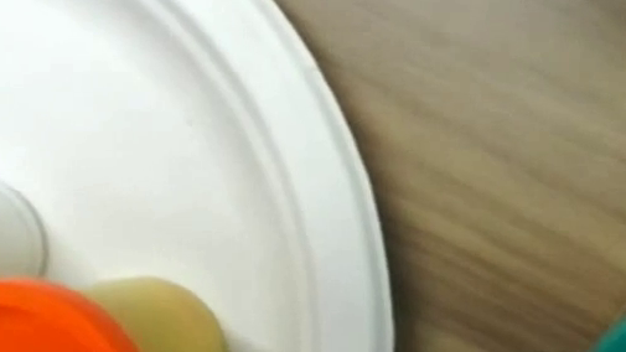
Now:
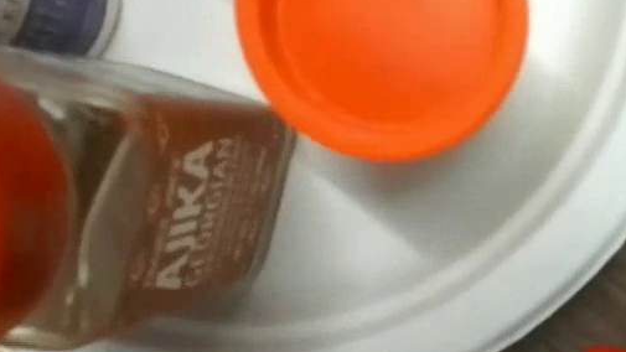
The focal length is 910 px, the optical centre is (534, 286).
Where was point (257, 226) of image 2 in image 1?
out of view
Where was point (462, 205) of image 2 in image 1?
out of view
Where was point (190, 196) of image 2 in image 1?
out of view
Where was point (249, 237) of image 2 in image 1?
out of view
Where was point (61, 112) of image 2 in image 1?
out of view
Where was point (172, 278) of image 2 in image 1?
out of view
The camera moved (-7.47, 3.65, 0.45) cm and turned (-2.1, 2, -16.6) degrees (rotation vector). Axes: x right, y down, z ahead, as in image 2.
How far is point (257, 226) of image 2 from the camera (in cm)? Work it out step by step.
Match in image 1: out of view, so can't triangulate
Estimated depth ≈ 20.4 cm
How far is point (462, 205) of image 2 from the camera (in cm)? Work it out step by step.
Match in image 1: out of view, so can't triangulate
Estimated depth ≈ 21.1 cm
